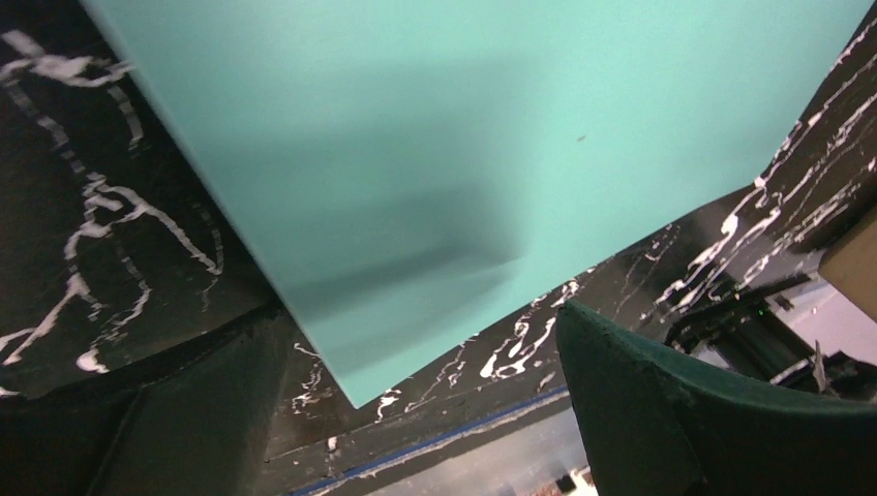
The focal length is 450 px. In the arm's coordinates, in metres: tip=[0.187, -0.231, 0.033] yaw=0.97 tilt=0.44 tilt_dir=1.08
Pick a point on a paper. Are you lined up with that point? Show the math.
Paper: at (440, 147)
Going straight down, the gripper lands at: (411, 283)
Offset right in the image ≈ 0.010 m
Offset up in the image ≈ 0.053 m
Image right, in the arm's axes = (cos(yaw), sin(yaw)) = (cos(0.97), sin(0.97)) = (0.565, 0.825)
Image up, in the arm's axes = (-sin(yaw), cos(yaw)) = (-0.825, 0.565)
Move = offset right * image right + offset up * image up = 0.010 * (0.565, 0.825) + 0.053 * (-0.825, 0.565) = (-0.038, 0.038) m
Goal = tip + move = (0.187, -0.231) + (-0.038, 0.038) = (0.149, -0.193) m
Distance to move = sqrt((-0.038)^2 + 0.038^2) = 0.054 m
Lined up (within 0.02 m)? 0.054 >= 0.02, so no
